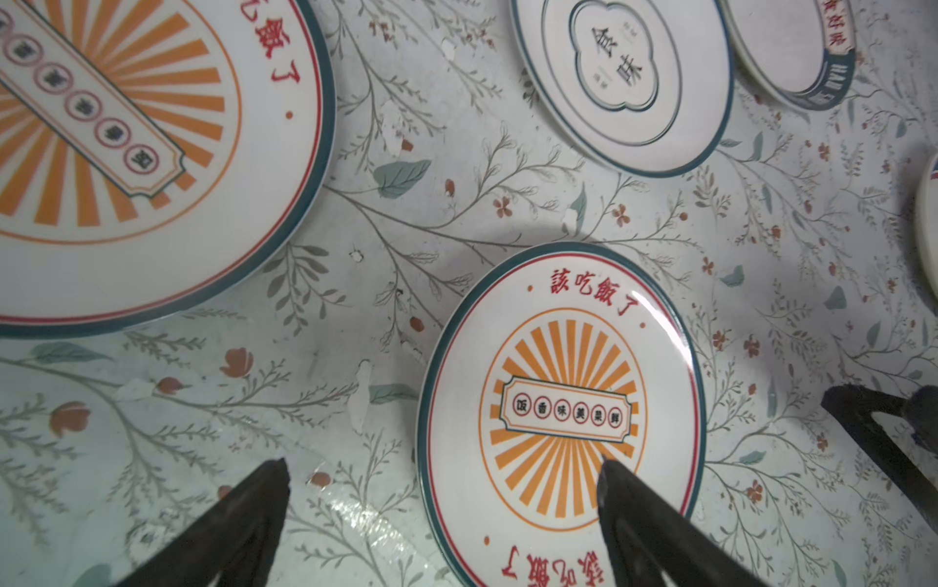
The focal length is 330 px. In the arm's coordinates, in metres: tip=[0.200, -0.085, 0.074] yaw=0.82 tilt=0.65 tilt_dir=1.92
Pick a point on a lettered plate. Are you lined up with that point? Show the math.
Lettered plate: pixel (562, 384)
Spot straight below the gripper: (401, 415)
Gap right in the picture ≈ 0.089 m
Gap up in the picture ≈ 0.009 m
Picture right, in the arm's axes = (cos(yaw), sin(yaw)) = (cos(0.82), sin(0.82)) = (0.682, 0.731)
Picture up, in the arm's axes = (-sin(yaw), cos(yaw)) = (-0.731, 0.682)
Move = gap right × picture right + gap up × picture up = 0.089 × (0.682, 0.731) + 0.009 × (-0.731, 0.682) = (0.054, 0.071) m
New position = tip + move = (0.200, -0.085) + (0.054, 0.071) = (0.254, -0.014) m
Distance to move = √(0.054² + 0.071²) = 0.089 m
Lined up (within 0.02 m)? 0.089 ≥ 0.02, so no
